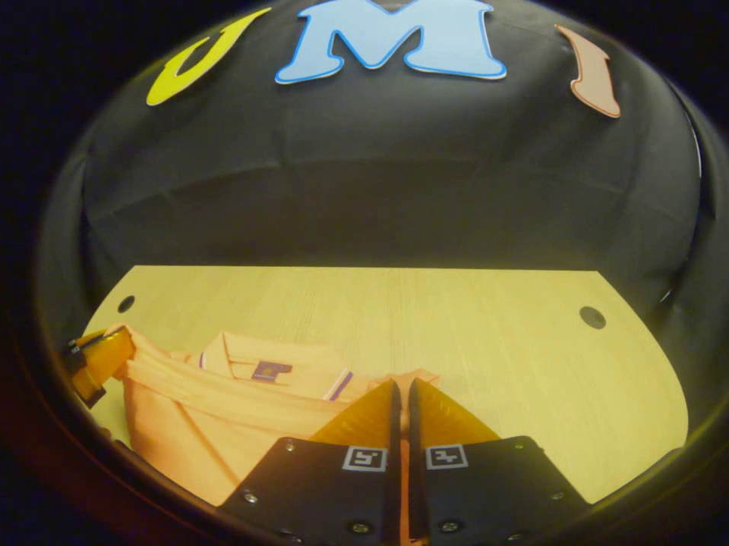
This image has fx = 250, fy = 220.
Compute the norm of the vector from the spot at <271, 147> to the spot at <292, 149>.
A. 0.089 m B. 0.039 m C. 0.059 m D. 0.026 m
B. 0.039 m
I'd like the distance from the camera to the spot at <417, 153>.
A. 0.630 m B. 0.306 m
B. 0.306 m
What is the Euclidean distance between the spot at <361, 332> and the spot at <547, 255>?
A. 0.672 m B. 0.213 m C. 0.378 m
C. 0.378 m
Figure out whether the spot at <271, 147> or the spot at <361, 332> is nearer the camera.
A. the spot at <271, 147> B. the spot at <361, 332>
B. the spot at <361, 332>
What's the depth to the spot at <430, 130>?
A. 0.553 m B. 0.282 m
B. 0.282 m
